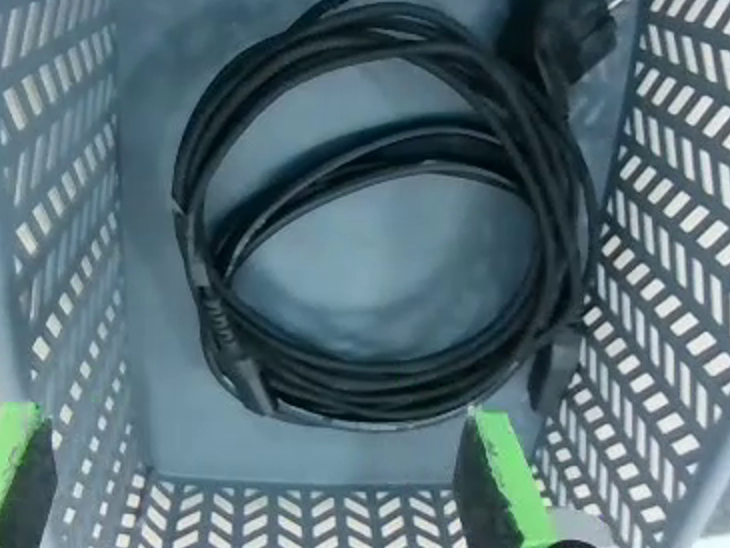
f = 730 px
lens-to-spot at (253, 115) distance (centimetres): 25
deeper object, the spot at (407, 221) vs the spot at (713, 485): spot at (407, 221)
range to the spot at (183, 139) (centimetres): 25
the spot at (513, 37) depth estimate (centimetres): 25
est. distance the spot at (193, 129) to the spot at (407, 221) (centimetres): 9
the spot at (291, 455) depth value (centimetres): 34
